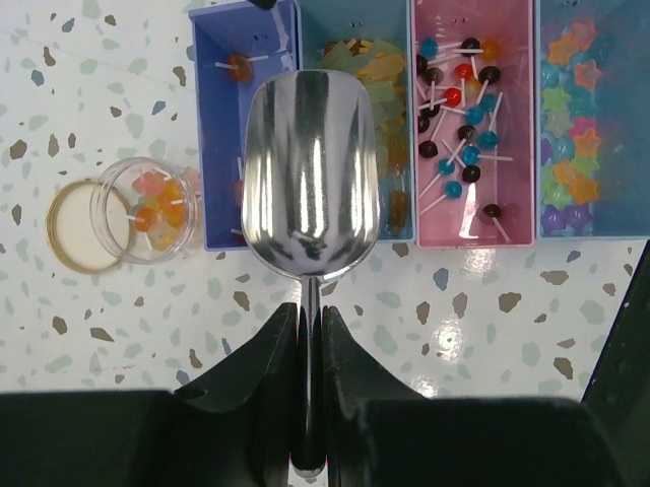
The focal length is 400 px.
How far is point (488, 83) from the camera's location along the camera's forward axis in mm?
302

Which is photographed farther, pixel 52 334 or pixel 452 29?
pixel 52 334

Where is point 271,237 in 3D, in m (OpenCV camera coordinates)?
(-0.022, -0.003, 0.145)

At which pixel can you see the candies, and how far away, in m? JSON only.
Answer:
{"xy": [374, 73], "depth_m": 0.311}

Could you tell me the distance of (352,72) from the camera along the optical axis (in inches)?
12.39

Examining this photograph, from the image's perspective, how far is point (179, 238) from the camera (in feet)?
1.047

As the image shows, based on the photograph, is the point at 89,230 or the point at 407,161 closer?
the point at 407,161

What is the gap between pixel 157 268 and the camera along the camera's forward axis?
1.192 feet

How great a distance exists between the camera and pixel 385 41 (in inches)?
12.23

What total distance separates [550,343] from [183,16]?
1.379ft

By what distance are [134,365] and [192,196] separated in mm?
180

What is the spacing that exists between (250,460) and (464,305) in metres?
0.296

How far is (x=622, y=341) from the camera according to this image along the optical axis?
309 millimetres

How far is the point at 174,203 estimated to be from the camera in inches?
12.83

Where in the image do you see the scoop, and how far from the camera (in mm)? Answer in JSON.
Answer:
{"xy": [311, 178], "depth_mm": 143}

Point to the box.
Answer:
[473, 239]

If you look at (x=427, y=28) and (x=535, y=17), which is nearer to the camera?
(x=535, y=17)

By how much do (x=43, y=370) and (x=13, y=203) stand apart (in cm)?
16.7

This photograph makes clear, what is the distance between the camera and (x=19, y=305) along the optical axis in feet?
1.269

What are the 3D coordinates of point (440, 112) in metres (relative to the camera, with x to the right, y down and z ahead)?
(0.087, -0.108, 0.315)
